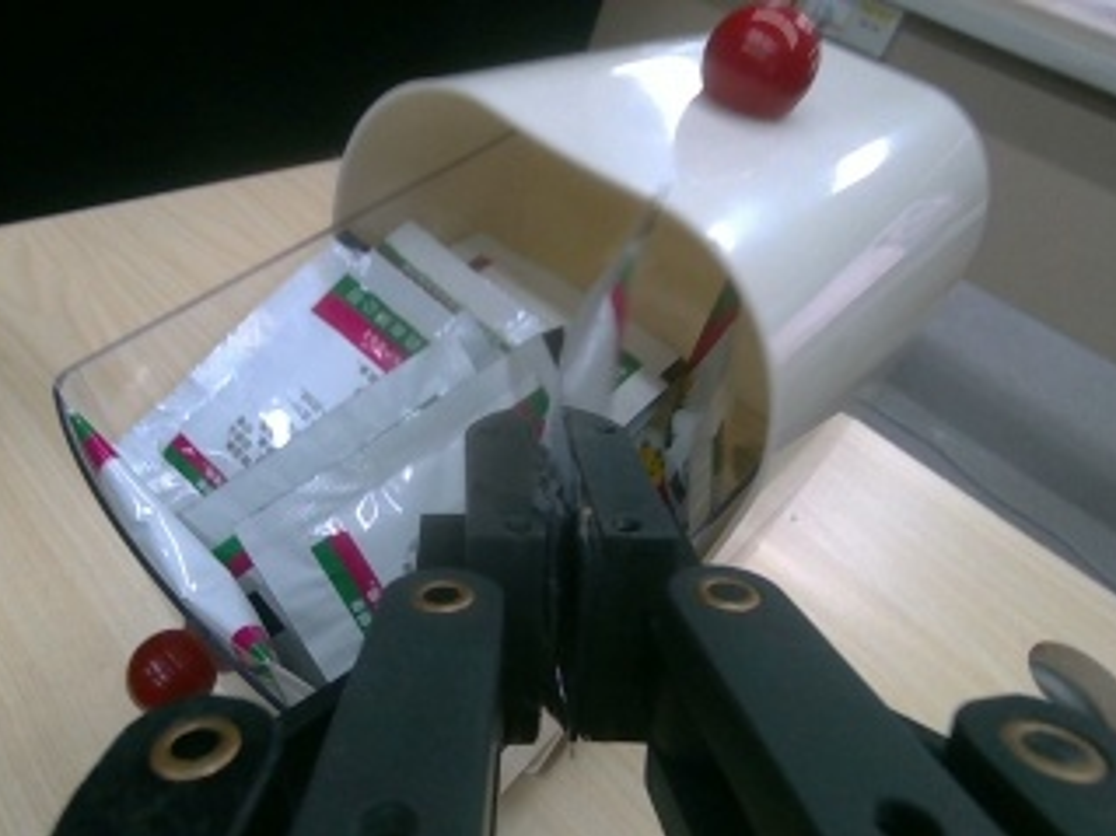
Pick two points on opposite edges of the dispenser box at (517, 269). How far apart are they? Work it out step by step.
Real size ≈ 12.2 cm
Edge pixels: (375, 105), (733, 517)
Size in the image = sqrt((733 - 375)^2 + (517 - 105)^2) = 546 px
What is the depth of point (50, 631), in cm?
27.2
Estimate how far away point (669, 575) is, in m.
0.077
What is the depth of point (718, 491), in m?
0.157
